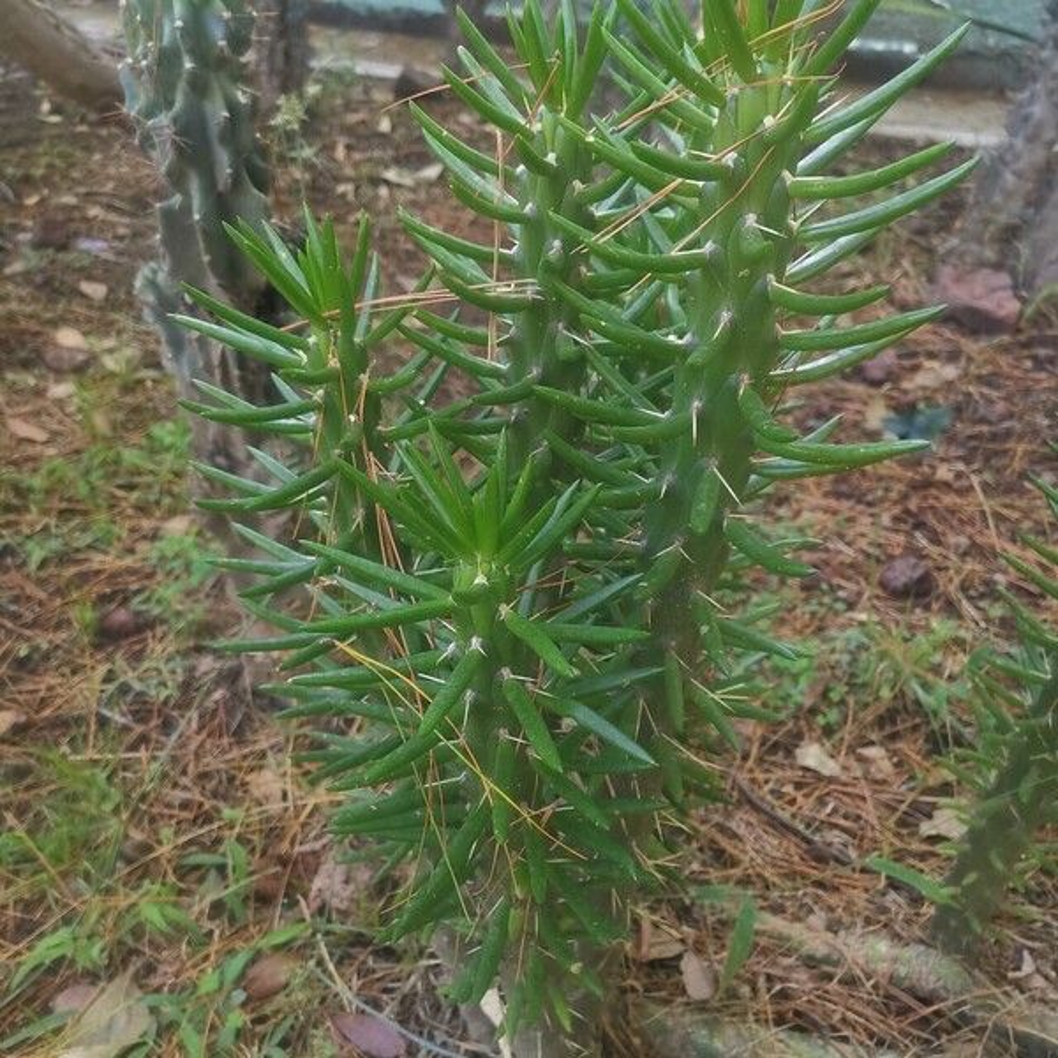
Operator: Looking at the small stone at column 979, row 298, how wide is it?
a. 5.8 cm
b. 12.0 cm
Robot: b
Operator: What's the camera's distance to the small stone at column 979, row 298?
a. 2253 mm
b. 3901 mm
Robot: a
